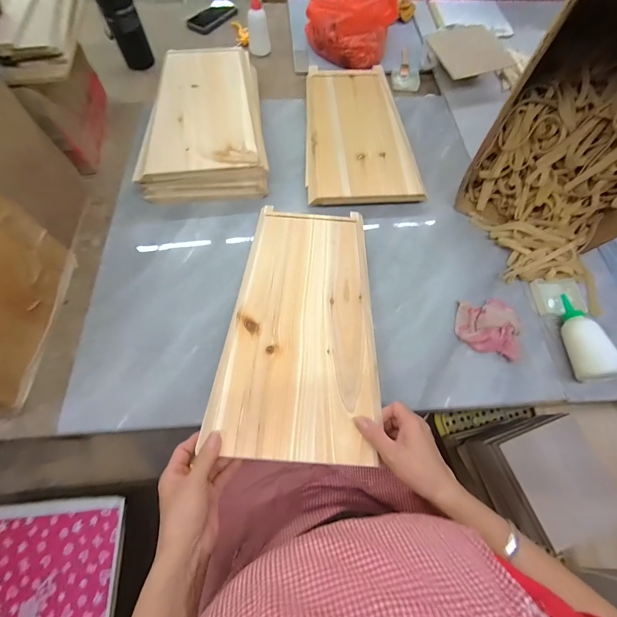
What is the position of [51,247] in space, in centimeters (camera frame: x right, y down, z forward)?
(-45.0, -10.8, 52.8)

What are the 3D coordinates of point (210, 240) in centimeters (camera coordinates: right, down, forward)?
(-19.7, -13.7, 60.6)

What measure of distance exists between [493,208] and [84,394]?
82.9cm

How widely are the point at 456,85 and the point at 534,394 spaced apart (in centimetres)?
88.6

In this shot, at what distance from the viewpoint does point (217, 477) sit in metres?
0.401

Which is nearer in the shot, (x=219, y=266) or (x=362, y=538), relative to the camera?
(x=362, y=538)

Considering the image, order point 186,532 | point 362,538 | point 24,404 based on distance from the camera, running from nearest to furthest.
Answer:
point 362,538 → point 186,532 → point 24,404

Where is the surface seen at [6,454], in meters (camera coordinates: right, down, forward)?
(-0.971, 0.469, 0.968)

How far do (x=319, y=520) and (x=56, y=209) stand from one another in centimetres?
68.7

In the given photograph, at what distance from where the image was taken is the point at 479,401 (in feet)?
1.576

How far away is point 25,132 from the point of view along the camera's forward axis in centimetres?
51.1

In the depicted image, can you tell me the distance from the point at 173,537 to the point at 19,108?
0.694 m

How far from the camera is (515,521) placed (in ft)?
1.928

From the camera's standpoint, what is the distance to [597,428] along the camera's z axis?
2.585ft

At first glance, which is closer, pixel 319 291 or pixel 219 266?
pixel 319 291

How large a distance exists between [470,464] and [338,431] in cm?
47.6

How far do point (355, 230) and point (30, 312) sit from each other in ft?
1.847

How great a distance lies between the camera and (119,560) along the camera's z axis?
0.595m

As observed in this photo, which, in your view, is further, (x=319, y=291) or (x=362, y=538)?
(x=319, y=291)

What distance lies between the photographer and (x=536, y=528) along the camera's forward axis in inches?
20.86

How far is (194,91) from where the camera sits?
26.78 inches

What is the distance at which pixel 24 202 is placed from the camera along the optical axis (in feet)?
1.623

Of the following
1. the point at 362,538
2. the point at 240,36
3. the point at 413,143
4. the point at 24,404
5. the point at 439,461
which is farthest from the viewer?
the point at 240,36
